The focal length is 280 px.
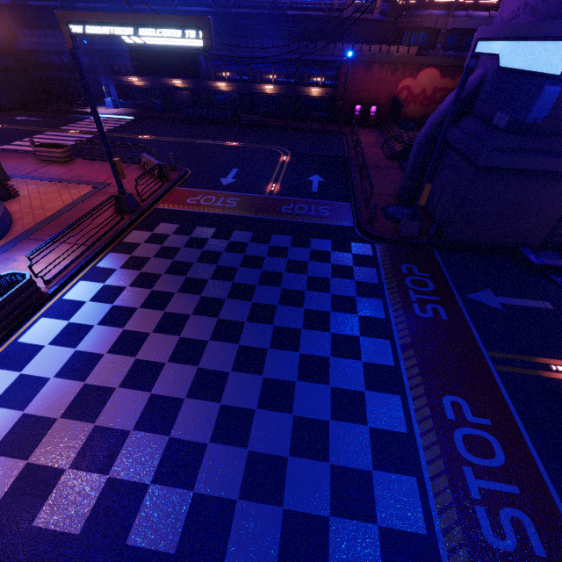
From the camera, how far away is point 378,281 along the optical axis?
10.9 meters

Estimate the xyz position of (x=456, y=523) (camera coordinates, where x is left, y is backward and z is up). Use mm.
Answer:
(-3383, -5426, -4688)

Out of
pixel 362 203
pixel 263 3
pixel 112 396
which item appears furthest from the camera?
pixel 263 3

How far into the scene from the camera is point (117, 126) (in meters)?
27.4

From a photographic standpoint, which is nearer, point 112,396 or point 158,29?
point 112,396

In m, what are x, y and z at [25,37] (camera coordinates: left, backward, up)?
(27.09, -29.84, 25.88)

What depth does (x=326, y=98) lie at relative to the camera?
30.4 m

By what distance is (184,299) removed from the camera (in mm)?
9789

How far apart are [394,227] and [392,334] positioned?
670cm

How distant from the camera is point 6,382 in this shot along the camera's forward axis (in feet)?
23.9

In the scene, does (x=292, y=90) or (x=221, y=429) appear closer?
(x=221, y=429)

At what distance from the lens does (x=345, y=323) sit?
919 centimetres

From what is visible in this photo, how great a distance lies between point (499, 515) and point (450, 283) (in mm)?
7392

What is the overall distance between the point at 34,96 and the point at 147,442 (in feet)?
135

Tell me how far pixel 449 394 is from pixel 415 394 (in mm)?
898

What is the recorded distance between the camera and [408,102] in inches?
1136

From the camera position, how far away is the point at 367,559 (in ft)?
16.4

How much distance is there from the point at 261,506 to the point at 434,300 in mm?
8381

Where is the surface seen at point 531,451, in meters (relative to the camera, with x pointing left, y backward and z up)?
(-5.75, -6.45, -3.92)

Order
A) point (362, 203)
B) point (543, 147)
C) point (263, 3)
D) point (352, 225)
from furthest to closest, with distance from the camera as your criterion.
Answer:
point (263, 3), point (362, 203), point (352, 225), point (543, 147)

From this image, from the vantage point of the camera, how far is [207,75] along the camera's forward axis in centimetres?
3016

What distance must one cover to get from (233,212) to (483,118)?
11723 mm
